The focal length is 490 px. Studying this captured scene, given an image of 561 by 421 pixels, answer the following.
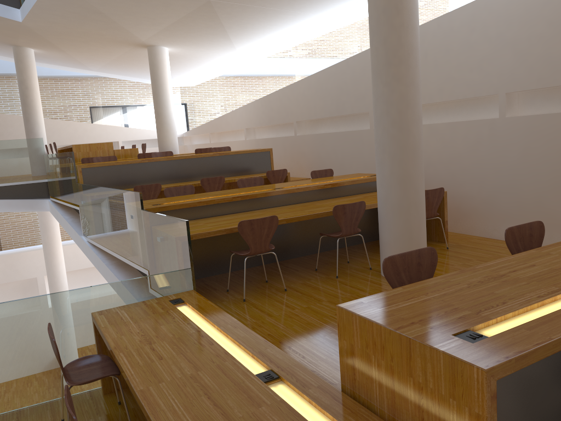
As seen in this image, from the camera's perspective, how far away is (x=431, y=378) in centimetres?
165

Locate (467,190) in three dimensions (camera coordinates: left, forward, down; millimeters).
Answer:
(-2264, 5896, -243)

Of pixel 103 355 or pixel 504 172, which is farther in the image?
pixel 504 172

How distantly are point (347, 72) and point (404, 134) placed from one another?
3.70m

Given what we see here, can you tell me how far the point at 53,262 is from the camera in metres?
11.6

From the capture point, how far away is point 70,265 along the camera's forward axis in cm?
1358

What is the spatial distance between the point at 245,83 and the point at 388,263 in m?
9.11

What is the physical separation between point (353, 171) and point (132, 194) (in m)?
4.00

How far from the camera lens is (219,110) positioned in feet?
40.8

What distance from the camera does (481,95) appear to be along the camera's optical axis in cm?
554

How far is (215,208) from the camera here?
502 centimetres

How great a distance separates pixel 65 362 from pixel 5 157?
6.57 metres

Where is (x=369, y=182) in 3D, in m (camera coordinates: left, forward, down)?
(-1.10, 5.98, -0.35)

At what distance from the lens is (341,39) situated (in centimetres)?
778

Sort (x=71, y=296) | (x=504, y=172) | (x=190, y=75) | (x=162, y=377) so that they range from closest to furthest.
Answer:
(x=162, y=377)
(x=71, y=296)
(x=504, y=172)
(x=190, y=75)

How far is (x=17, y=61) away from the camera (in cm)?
1097

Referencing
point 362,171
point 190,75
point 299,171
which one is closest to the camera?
point 362,171

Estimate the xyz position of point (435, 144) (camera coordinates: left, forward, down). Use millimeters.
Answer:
(-1984, 6227, -846)

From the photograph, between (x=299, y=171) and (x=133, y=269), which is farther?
(x=299, y=171)

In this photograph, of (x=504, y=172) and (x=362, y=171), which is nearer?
(x=504, y=172)

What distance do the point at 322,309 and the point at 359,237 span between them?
225 centimetres

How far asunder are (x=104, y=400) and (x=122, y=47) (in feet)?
28.6

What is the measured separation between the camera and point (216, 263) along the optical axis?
502 cm
